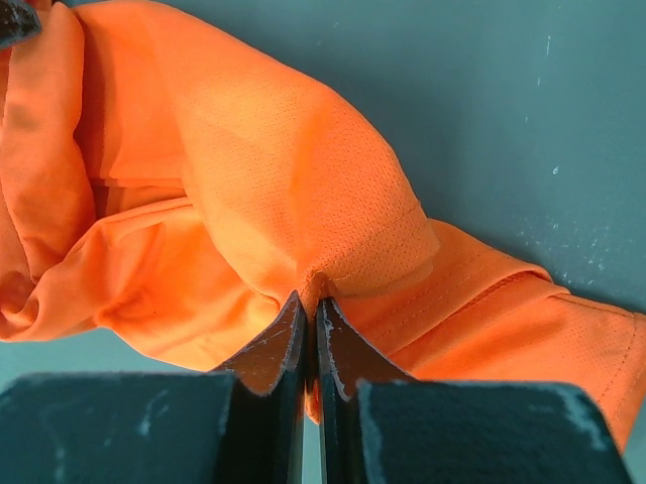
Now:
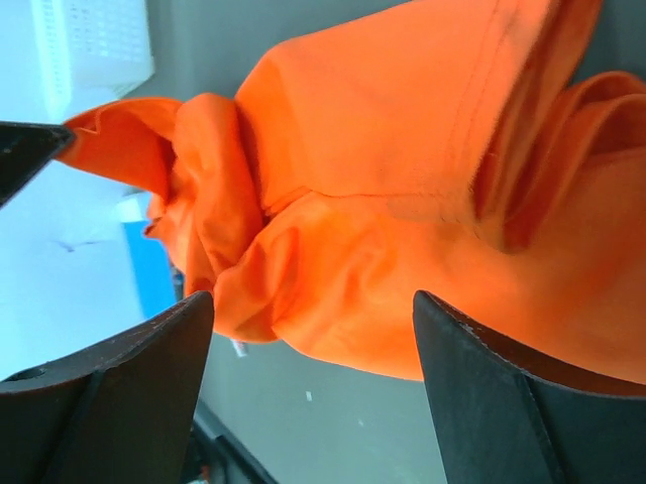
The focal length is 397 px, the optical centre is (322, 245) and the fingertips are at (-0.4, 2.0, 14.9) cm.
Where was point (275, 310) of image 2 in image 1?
[111, 306]
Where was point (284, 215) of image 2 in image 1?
[146, 211]
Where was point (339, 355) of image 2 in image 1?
[196, 362]
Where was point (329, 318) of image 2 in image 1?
[200, 331]
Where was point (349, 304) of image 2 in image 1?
[229, 322]
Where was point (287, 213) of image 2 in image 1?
[153, 207]
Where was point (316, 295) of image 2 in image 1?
[185, 307]
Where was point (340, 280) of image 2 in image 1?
[228, 301]
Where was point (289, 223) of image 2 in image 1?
[152, 222]
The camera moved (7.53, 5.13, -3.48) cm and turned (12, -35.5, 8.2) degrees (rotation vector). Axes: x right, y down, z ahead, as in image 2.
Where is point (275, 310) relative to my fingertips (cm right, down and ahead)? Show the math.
In image 1: (111, 306)
Lens distortion: small
Corrected for the turn = (111, 306) rotated by (-12, 35.5, -8.2) degrees = (387, 397)
Disparity in x = 387 - 275 = 112 px
Pixels from centre = 387 - 322 = 65 px
Depth = (focal length · move right - pixels from centre · move ahead) / disparity = (397 · 7.53 - 65 · (-3.48)) / 112 = (2989.41 - (-226.2)) / 112 = 3215.61 / 112 = 28.7 cm
Right of the camera = (x - centre x) · depth / focal length = (275 - 322) · 28.7 / 397 = -3.4 cm
Down from the camera = (y - centre y) · depth / focal length = (310 - 245) · 28.7 / 397 = 4.7 cm
From the fingertips = (right, down, depth) - fingertips = (-3.4, 4.7, 28.7) - (-0.4, 2.0, 14.9) = (-3.0, 2.7, 13.8) cm
If I closed now, would that point be between the fingertips? no
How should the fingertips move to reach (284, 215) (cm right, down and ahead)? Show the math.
In image 1: (146, 211)
Lens distortion: small
Corrected for the turn = (146, 211) rotated by (-12, 35.5, -8.2) degrees = (406, 303)
Disparity in x = 406 - 284 = 122 px
Pixels from centre = 406 - 322 = 84 px
Depth = (focal length · move right - pixels from centre · move ahead) / disparity = (397 · 7.53 - 84 · (-3.48)) / 122 = (2989.41 - (-292.32)) / 122 = 3281.73 / 122 = 26.9 cm
Right of the camera = (x - centre x) · depth / focal length = (284 - 322) · 26.9 / 397 = -2.6 cm
Down from the camera = (y - centre y) · depth / focal length = (215 - 245) · 26.9 / 397 = -2.0 cm
From the fingertips = (right, down, depth) - fingertips = (-2.6, -2.0, 26.9) - (-0.4, 2.0, 14.9) = (-2.2, -4.0, 12.0) cm
If I closed now, would that point be between the fingertips? no
